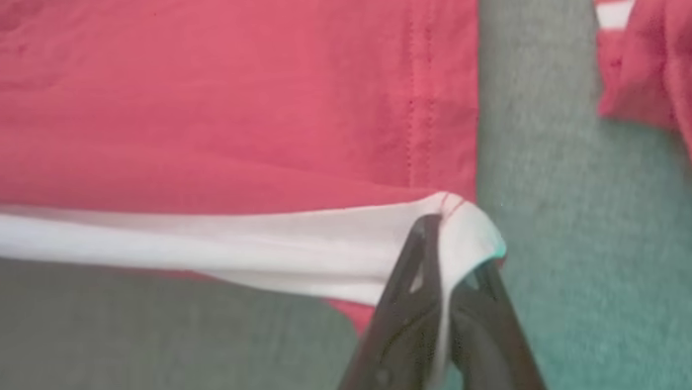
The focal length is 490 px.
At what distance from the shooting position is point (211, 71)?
168 millimetres

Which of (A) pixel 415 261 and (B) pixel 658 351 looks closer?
(A) pixel 415 261

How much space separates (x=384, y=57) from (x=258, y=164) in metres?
0.049

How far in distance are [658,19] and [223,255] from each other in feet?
0.420

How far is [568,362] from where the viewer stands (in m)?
0.123

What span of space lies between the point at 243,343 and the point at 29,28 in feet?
0.459

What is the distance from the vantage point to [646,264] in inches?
4.74

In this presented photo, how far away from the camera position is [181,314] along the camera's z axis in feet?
0.553

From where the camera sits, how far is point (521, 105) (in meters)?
0.141

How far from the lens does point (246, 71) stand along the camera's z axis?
0.164 meters

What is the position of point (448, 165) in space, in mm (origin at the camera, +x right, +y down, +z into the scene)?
(29, -8, 134)

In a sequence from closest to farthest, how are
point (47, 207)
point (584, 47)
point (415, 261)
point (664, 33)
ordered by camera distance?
1. point (415, 261)
2. point (664, 33)
3. point (584, 47)
4. point (47, 207)

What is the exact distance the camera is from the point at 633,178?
0.125 m

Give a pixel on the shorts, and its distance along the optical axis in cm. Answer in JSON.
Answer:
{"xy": [102, 42], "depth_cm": 18.6}

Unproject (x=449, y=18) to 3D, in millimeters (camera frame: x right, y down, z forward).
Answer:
(31, -53, 144)

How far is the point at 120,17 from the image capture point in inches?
7.36

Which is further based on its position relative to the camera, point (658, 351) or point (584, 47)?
point (584, 47)

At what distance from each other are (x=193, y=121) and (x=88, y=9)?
67 millimetres
